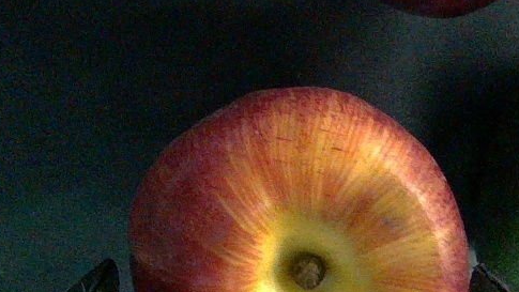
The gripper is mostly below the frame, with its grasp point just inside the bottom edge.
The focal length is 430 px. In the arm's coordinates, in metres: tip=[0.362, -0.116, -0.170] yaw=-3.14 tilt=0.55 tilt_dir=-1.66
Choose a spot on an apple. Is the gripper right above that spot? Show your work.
Apple: pixel (237, 188)
Where the gripper would land: (291, 278)
Gap right in the picture ≈ -0.014 m
Gap up in the picture ≈ 0.021 m
Picture right, in the arm's axes = (cos(yaw), sin(yaw)) = (cos(-3.14), sin(-3.14)) = (-1.000, -0.002)
Picture up, in the arm's axes = (-sin(yaw), cos(yaw)) = (0.002, -1.000)
Move = gap right * picture right + gap up * picture up = -0.014 * (-1.000, -0.002) + 0.021 * (0.002, -1.000) = (0.014, -0.021) m
Target = tip + move = (0.362, -0.116) + (0.014, -0.021) = (0.376, -0.137) m
Length of the move = sqrt(0.014^2 + (-0.021)^2) = 0.025 m
Lined up (within 0.02 m)? 0.025 >= 0.02, so no
